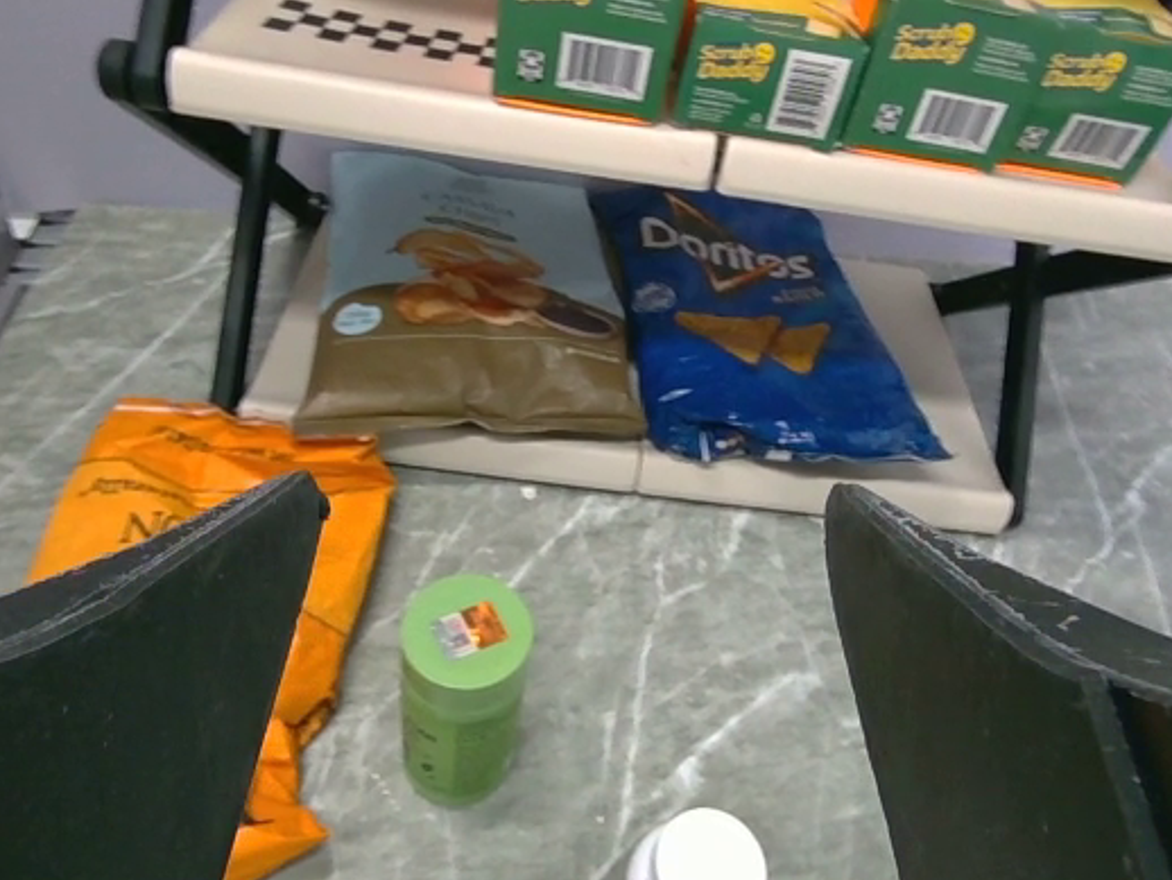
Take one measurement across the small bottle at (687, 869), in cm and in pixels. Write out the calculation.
True span: about 4.9 cm
Edge pixels: (627, 869), (765, 869)
Span in pixels = 765 - 627 = 138 px
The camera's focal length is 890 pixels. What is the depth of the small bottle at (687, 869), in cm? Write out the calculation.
Depth = focal length * true span / span in pixels = 890 * 4.9 / 138 = 31.6 cm
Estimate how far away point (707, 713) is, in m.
0.436
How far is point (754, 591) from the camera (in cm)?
49.3
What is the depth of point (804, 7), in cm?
37.0
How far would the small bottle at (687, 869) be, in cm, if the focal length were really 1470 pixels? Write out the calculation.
Depth = focal length * true span / span in pixels = 1470 * 4.9 / 138 = 52.2 cm
